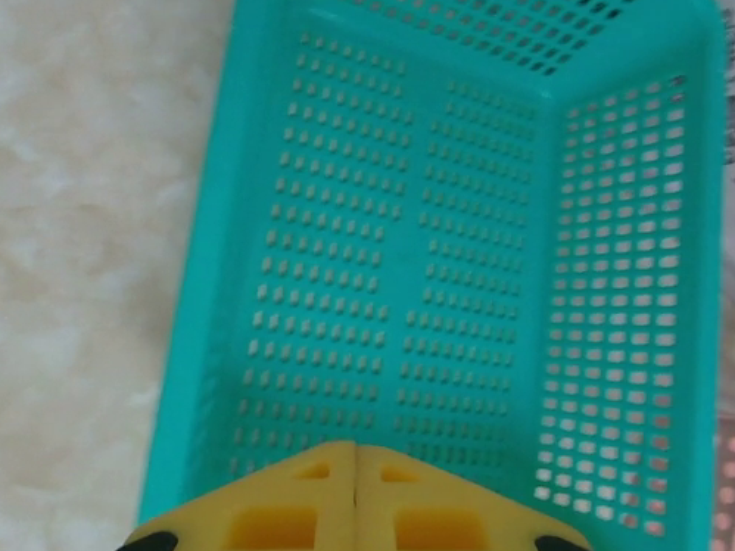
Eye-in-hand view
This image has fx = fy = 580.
What's the depth to the point at 332,9? Roughly is fine. Say it as you would aloud. -> Thirty-three centimetres
If I drew a straight line from the point at 279,416 to the point at 638,248, how long would it be? Roughly is fine. Say it as you would aloud. -> Twenty-two centimetres
What distance is there between the point at 39,498 and the point at 332,9? Roughly is fine. Say it as you would aloud. -> Thirty centimetres
So is the point at 39,498 further from the camera than 10 centimetres, would you say? -> Yes
